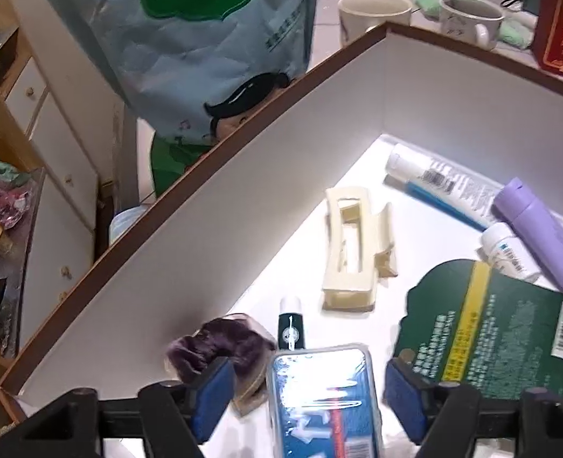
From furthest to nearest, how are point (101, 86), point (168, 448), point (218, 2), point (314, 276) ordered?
point (101, 86) > point (314, 276) > point (218, 2) > point (168, 448)

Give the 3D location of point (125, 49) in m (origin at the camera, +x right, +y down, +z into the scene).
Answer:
(-0.097, -0.112, 0.217)

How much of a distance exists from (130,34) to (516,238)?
30.1 cm

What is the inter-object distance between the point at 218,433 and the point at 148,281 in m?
0.105

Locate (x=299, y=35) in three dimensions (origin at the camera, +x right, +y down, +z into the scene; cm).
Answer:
(1.1, -14.0, 26.7)

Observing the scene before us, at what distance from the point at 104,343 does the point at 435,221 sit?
0.245m

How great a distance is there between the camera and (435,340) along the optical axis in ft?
0.669

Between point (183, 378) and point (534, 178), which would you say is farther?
point (534, 178)

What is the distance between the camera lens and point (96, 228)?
1.268 meters

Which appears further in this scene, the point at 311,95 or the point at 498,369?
the point at 311,95

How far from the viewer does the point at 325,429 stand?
18.2 cm

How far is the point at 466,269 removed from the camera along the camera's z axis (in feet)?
0.686

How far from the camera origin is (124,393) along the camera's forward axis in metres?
0.205

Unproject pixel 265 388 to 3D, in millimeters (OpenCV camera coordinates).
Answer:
(-11, 95, 226)

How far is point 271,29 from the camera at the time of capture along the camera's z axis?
242mm

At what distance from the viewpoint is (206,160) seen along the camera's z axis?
0.636ft

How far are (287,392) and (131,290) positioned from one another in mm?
94

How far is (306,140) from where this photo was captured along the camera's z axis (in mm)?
260

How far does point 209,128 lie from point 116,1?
109 mm

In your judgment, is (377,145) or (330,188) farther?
(377,145)

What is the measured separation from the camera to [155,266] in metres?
0.193

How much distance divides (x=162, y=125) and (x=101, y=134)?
1207mm

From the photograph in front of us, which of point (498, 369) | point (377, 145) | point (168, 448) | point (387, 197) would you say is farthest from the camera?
point (377, 145)
